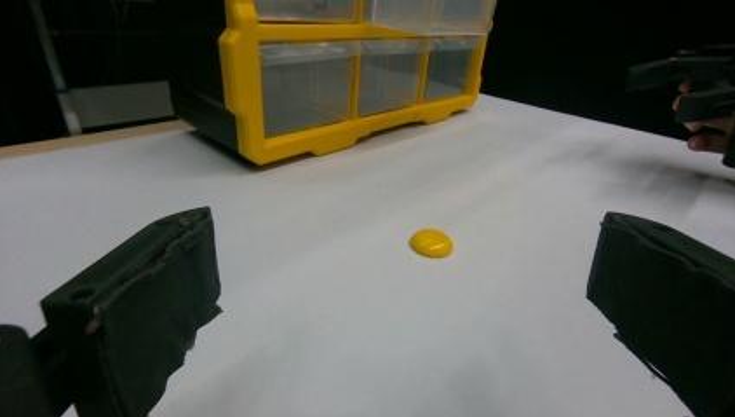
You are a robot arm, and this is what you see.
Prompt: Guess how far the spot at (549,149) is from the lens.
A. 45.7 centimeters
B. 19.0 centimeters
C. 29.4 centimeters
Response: A

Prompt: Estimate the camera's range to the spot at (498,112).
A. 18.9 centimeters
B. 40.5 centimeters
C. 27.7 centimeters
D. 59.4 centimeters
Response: D

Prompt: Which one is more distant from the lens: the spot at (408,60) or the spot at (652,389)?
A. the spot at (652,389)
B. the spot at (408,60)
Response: B

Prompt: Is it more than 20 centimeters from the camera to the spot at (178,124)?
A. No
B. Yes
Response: B

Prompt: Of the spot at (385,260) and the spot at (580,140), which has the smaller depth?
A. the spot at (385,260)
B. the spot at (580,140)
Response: A

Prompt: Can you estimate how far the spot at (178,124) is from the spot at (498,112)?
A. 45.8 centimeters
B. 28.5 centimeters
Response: A

